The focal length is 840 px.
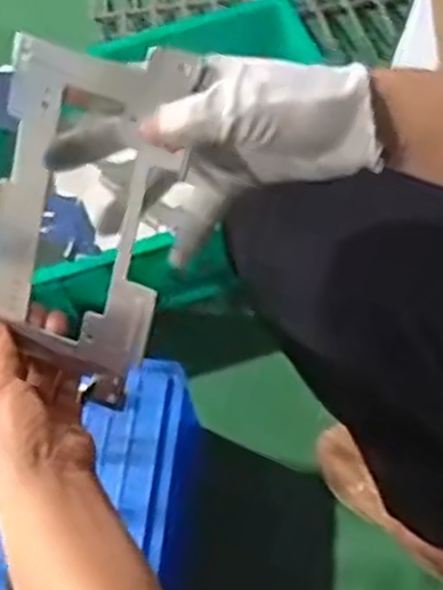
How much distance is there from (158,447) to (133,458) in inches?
0.90

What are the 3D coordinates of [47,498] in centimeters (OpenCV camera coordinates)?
(-8.7, 10.1, 43.5)

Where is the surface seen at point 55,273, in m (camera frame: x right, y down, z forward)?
(-0.164, -0.022, 0.829)

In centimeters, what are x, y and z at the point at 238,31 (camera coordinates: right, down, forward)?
(2.0, -31.4, 97.1)

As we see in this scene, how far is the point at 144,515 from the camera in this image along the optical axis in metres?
0.713

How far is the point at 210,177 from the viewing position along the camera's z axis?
469mm

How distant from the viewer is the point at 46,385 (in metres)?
0.529

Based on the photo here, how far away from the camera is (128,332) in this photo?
500 mm

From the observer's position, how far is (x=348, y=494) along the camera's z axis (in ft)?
2.753

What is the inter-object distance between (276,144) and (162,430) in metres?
0.387

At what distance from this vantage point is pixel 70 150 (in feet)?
1.441

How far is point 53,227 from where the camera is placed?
0.673m

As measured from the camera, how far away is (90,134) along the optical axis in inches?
17.16

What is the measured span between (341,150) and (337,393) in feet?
0.777

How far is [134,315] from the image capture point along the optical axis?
495mm
